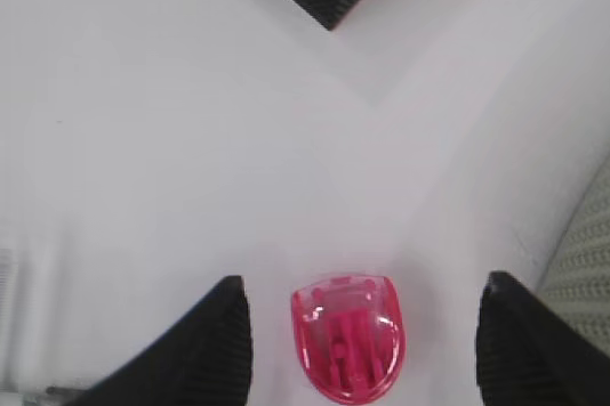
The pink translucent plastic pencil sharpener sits 7.5 centimetres from the gripper's fingertips.
